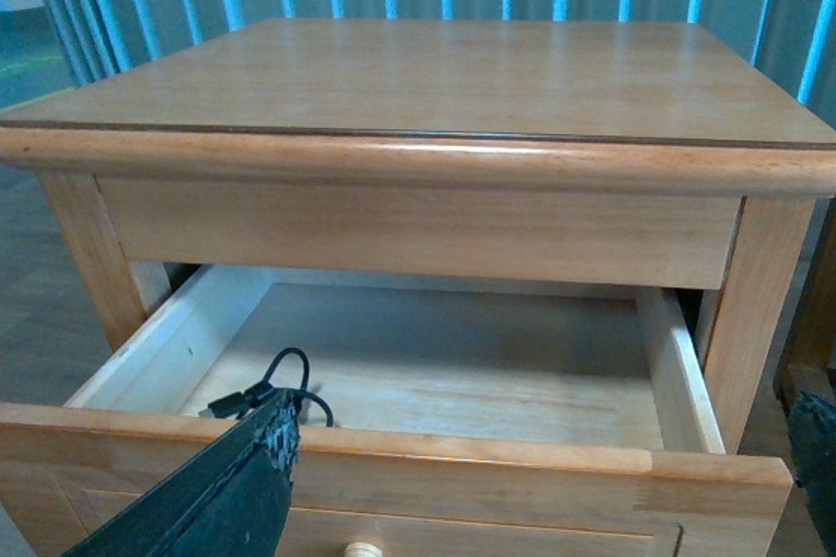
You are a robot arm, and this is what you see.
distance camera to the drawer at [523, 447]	25.3 cm
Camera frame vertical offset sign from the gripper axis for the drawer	Down
